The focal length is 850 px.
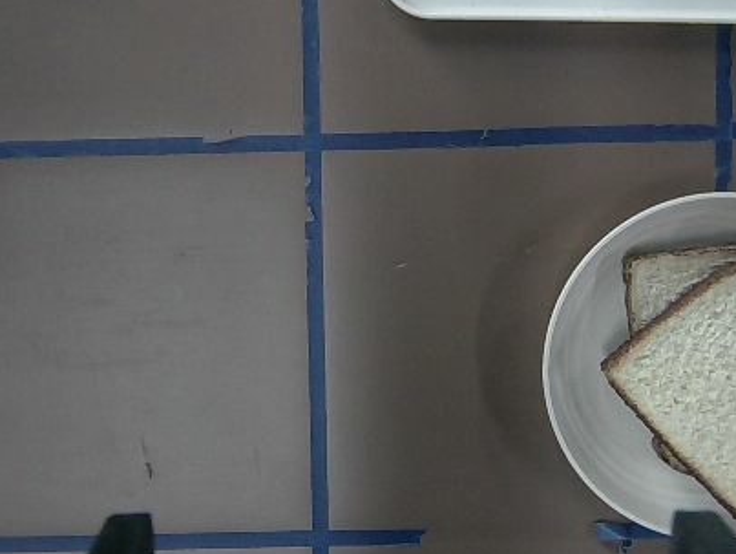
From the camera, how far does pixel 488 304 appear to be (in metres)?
0.506

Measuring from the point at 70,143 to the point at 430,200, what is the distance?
0.215m

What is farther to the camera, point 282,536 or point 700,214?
point 282,536

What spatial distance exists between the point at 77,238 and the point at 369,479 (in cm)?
22.6

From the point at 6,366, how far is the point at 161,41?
0.215m

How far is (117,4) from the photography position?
0.481 meters

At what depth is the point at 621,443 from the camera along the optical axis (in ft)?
1.671

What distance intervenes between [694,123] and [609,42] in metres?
0.069

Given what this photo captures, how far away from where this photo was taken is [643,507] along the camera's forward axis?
0.502m

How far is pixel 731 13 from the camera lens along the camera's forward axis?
0.485 meters

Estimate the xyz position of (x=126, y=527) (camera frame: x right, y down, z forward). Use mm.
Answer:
(-40, 42, 143)

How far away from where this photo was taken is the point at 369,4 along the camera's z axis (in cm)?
48.4

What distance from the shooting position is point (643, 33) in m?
0.490

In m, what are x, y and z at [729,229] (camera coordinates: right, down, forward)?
(0.208, -0.028, 0.494)

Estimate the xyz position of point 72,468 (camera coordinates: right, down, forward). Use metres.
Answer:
(-0.179, 0.116, 0.513)

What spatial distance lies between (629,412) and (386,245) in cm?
17.3

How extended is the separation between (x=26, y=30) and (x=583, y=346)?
375 mm

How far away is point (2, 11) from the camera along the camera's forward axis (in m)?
0.480

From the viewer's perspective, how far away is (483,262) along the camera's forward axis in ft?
1.651
